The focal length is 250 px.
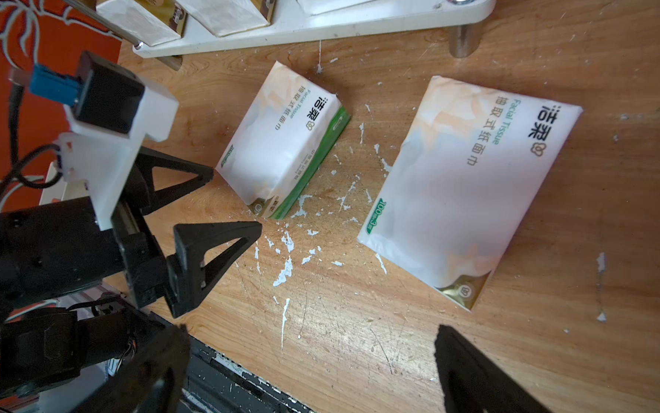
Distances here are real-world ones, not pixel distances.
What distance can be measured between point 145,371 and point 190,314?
0.33 m

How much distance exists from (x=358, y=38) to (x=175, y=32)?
0.24 m

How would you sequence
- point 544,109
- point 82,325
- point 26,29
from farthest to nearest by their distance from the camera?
point 26,29, point 82,325, point 544,109

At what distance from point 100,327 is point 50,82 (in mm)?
377

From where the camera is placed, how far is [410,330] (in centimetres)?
22.7

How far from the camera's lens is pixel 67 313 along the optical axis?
0.32m

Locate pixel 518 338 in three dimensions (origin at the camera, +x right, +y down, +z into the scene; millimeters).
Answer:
(138, 90, 196)

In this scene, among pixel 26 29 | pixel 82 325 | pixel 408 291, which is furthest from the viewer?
pixel 26 29

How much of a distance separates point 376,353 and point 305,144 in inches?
7.67

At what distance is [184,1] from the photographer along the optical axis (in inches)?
9.23

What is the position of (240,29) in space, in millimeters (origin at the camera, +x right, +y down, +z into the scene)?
(-98, -181, 261)

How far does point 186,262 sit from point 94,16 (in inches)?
15.41

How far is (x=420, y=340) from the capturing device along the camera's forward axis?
0.22 metres

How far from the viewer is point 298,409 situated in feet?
0.86

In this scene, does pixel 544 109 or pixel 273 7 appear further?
pixel 273 7

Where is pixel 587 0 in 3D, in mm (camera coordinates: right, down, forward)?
(201, -151, 204)

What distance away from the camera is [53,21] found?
481 millimetres

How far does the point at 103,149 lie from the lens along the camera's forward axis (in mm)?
160

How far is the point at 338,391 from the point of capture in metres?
0.25

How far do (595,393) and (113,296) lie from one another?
2.018ft

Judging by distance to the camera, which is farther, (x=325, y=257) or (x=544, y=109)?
(x=325, y=257)

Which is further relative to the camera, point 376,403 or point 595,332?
point 376,403

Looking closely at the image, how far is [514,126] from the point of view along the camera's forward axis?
0.17 meters
